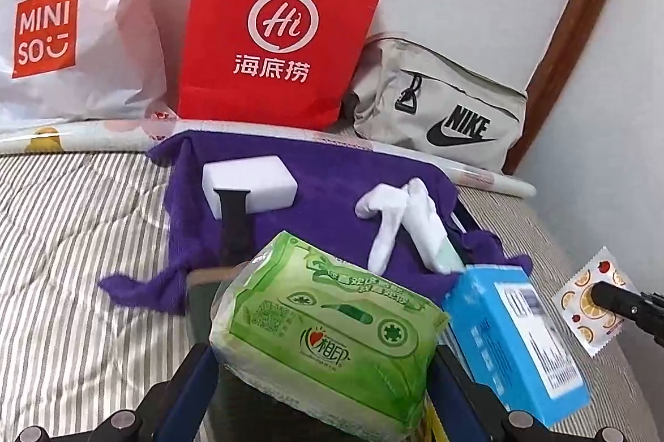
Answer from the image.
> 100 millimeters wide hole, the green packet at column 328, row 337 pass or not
Yep
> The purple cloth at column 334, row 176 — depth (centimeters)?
40.8 centimeters
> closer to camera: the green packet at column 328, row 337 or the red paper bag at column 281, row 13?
The green packet
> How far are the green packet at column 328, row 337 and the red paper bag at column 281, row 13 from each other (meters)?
0.394 meters
